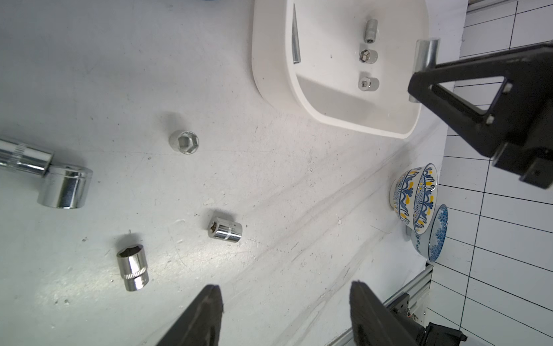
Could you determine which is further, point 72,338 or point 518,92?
point 72,338

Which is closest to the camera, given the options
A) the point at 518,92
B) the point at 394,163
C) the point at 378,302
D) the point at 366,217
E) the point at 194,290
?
the point at 378,302

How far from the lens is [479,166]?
59.9cm

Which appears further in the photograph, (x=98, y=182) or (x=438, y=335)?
(x=438, y=335)

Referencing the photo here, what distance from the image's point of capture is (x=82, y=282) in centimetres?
14.9

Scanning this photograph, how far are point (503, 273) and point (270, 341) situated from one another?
633 mm

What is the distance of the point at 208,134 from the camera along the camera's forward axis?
0.186 meters

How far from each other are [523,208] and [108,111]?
2.642 feet

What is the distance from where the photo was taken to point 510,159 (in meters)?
0.133

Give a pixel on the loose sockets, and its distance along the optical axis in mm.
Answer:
(225, 229), 196 mm

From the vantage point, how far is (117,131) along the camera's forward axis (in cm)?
14.5

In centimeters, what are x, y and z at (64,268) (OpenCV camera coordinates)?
(-13.2, 5.5, 14.1)

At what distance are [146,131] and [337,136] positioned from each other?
8.93 inches

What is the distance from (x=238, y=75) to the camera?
0.631 feet

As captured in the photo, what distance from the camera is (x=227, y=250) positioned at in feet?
0.716

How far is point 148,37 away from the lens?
14.7 cm

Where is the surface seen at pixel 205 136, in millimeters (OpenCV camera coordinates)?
(-58, -28, 184)

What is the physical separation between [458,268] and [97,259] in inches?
31.89
